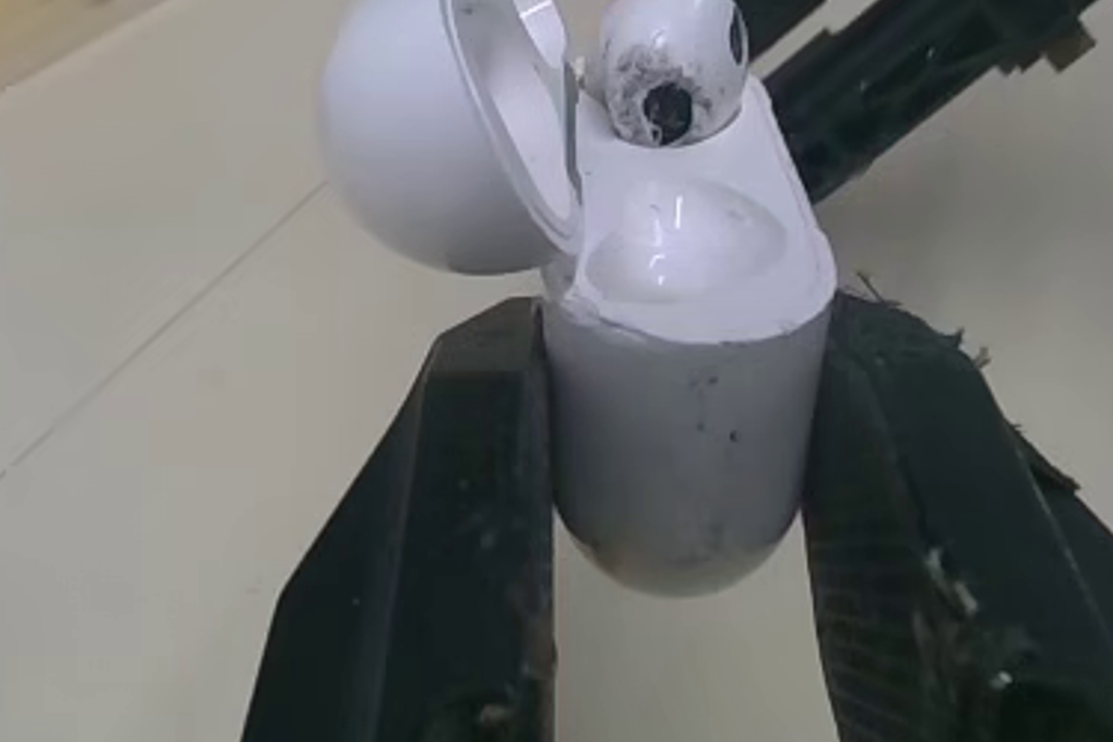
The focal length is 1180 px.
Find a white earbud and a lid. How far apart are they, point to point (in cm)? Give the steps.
White earbud: at (672, 66), depth ≈ 8.8 cm
Lid: at (446, 93), depth ≈ 7.6 cm
Offset in the image plane ≈ 1.6 cm
Depth offset = 8.8 − 7.6 = 1.2 cm
Distance = √(offset in the image plane² + depth offset²) = √(1.6² + 1.2²) = 2.0 cm
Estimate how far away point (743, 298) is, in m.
0.078
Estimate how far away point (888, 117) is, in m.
0.215
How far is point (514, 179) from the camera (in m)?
0.079
